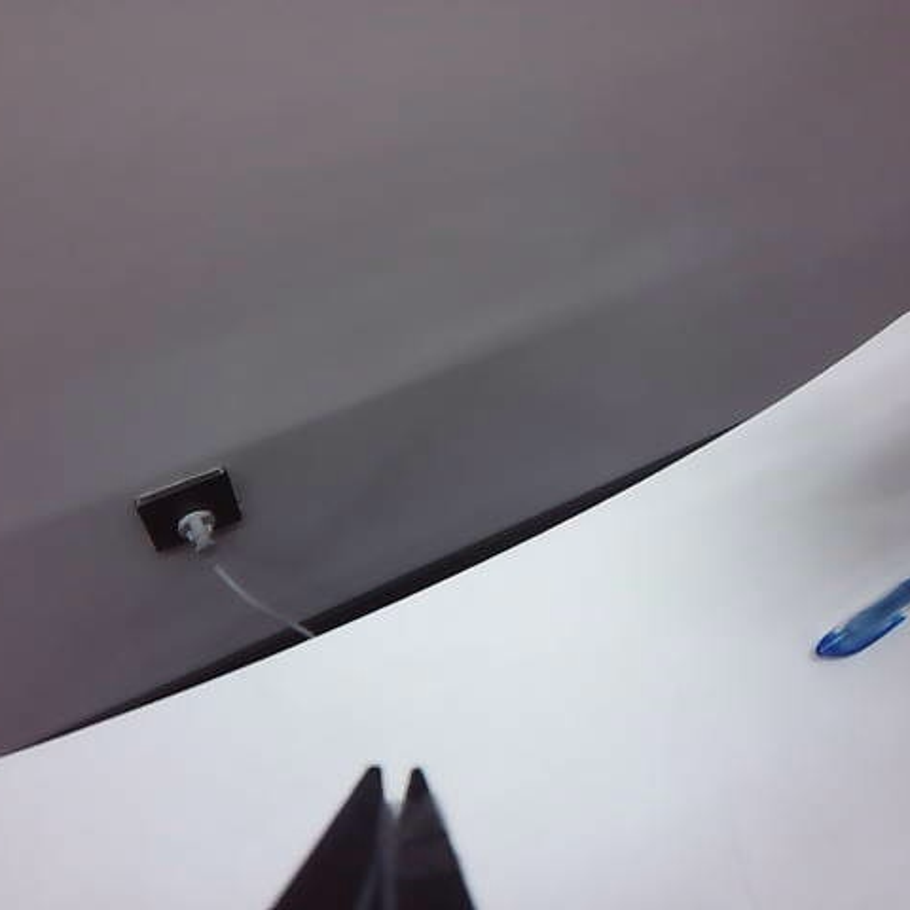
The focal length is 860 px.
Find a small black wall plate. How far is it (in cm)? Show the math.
Pixel: (162, 507)
Edge pixels: (144, 526), (233, 493)
Apparent size = √((233 - 144)² + (526 - 493)²) = 95 px
Real size ≈ 8.6 cm
Depth = focal length × real size / apparent size = 860 × 8.6 / 95 = 77.9 cm
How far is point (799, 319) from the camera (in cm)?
112.0
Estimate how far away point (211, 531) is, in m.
0.853
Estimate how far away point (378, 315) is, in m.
0.765
